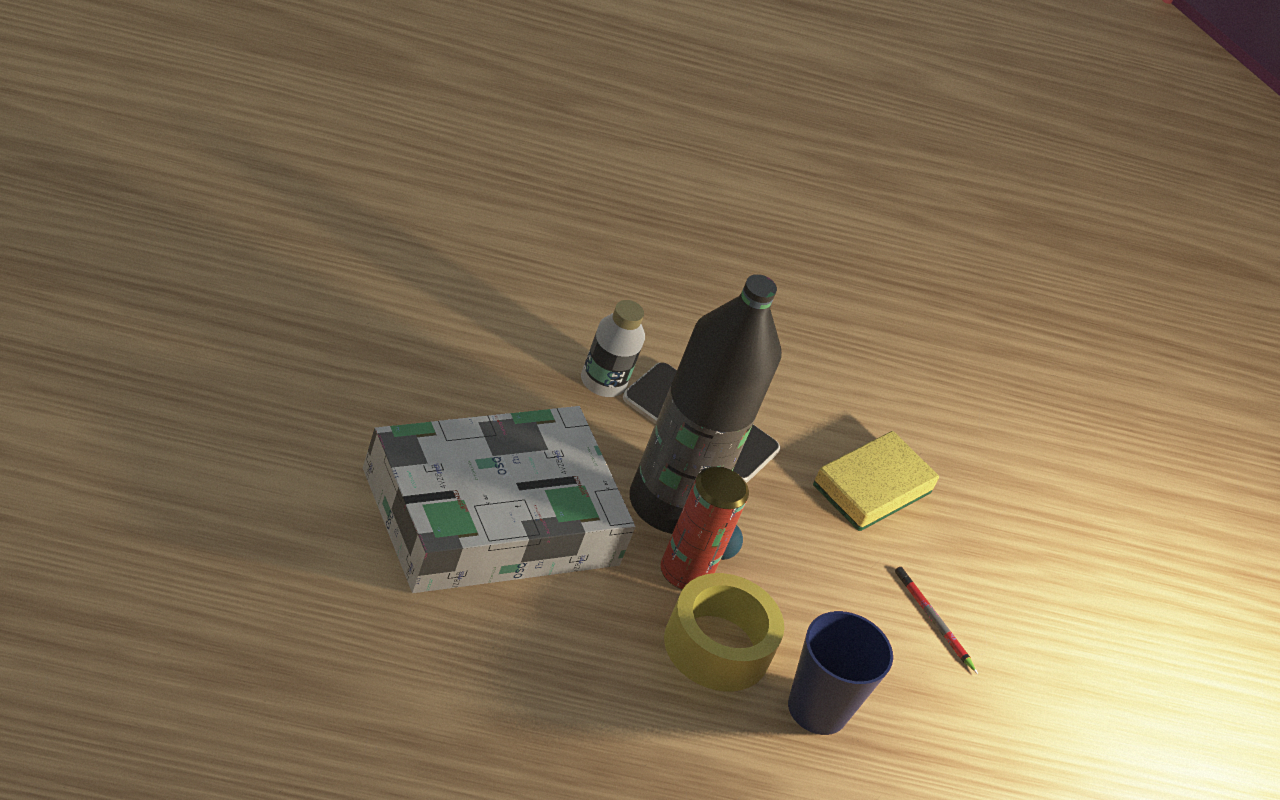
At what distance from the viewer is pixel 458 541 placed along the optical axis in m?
2.69

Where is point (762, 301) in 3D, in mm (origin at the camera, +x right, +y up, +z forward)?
(114, 91, 2659)

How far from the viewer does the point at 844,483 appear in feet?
9.60

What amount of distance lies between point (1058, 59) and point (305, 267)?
3.597 feet

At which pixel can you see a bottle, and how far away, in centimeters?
(614,350), 290.9 centimeters

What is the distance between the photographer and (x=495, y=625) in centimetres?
271.1

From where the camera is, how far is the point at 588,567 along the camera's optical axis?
278.5cm

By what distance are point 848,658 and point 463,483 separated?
0.40 meters

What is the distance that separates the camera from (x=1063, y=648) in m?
2.89

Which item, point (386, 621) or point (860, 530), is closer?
point (386, 621)

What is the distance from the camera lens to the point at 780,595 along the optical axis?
2834 mm

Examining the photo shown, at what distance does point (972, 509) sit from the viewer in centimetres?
298.8

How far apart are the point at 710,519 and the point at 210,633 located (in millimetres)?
483

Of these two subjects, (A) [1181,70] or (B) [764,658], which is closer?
(B) [764,658]

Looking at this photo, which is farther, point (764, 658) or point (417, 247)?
point (417, 247)

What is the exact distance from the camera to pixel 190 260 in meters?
2.93

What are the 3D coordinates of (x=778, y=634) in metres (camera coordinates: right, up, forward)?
(0.132, -0.224, 2.733)

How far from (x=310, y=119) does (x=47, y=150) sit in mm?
298
